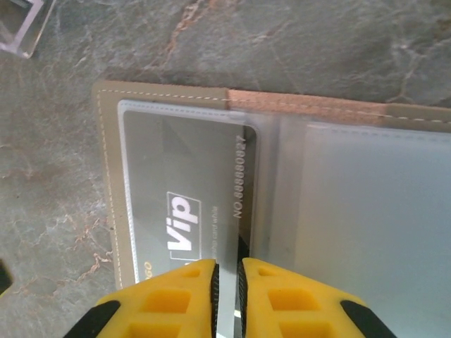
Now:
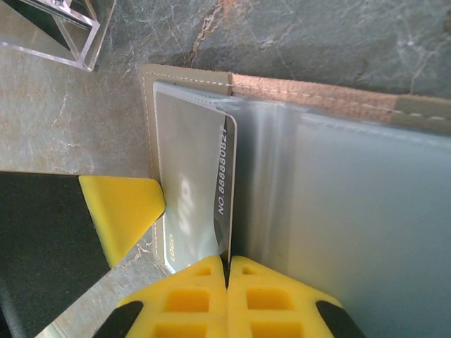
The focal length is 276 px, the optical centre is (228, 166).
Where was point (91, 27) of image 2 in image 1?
[31, 4]
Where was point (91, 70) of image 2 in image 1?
[28, 56]
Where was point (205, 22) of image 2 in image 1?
[187, 10]
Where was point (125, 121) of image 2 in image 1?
[79, 117]
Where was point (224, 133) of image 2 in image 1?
moved
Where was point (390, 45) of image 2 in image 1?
[385, 47]
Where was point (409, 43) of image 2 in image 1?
[402, 46]
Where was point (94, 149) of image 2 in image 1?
[33, 150]
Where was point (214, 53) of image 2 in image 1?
[197, 45]
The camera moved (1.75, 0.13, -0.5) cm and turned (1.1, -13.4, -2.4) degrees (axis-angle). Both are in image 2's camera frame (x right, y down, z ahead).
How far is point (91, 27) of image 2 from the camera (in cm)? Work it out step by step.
In image 1: (31, 4)
Lens distortion: small
Corrected for the turn = (31, 4) rotated by (-1.1, 13.4, 2.4) degrees = (123, 24)
Shift in x = 123 - 91 = 32 px
Pixels from centre = 123 - 228 = -105 px
Depth = (focal length × move right - pixels from centre × move ahead) / shift = (276 × 1.75 - (-105) × (-0.5)) / 32 = (483 - 52.5) / 32 = 430.5 / 32 = 13.5 cm
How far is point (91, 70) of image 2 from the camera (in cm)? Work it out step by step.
In image 1: (28, 56)
Lens distortion: small
Corrected for the turn = (28, 56) rotated by (-1.1, 13.4, 2.4) degrees = (118, 69)
Shift in x = 118 - 91 = 27 px
Pixels from centre = 118 - 228 = -110 px
Depth = (focal length × move right - pixels from centre × move ahead) / shift = (276 × 1.75 - (-110) × (-0.5)) / 27 = (483 - 55) / 27 = 428 / 27 = 15.9 cm
